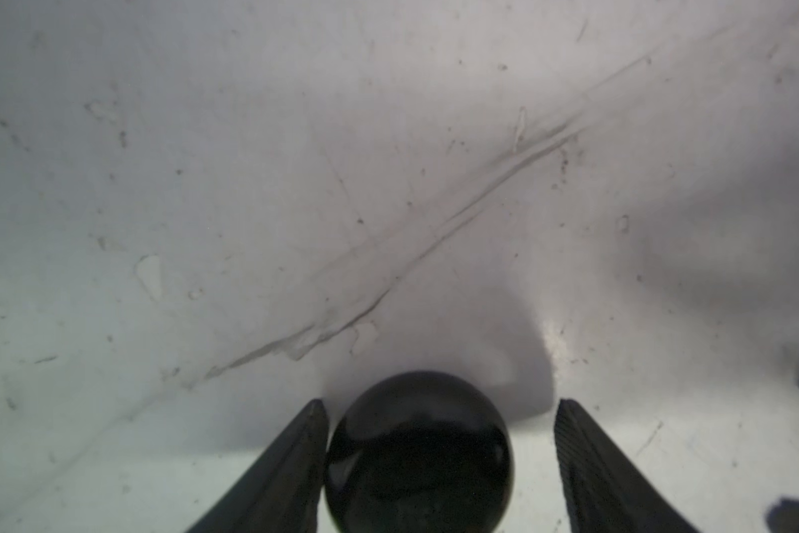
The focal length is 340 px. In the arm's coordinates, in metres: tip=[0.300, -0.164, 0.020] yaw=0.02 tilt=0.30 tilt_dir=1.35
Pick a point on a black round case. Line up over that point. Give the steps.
Black round case: at (418, 452)
Going straight down, the gripper lands at: (446, 419)
Gap right in the picture ≈ -0.008 m
Gap up in the picture ≈ 0.003 m
Picture right, in the arm's axes = (cos(yaw), sin(yaw)) = (cos(0.02), sin(0.02)) = (1.000, 0.020)
Picture up, in the arm's axes = (-sin(yaw), cos(yaw)) = (-0.020, 1.000)
Move = gap right × picture right + gap up × picture up = -0.008 × (1.000, 0.020) + 0.003 × (-0.020, 1.000) = (-0.008, 0.003) m
New position = tip + move = (0.300, -0.164) + (-0.008, 0.003) = (0.292, -0.161) m
Distance to move = √((-0.008)² + 0.003²) = 0.009 m
Lined up to begin with (within 0.02 m)? 0.009 < 0.02, so yes
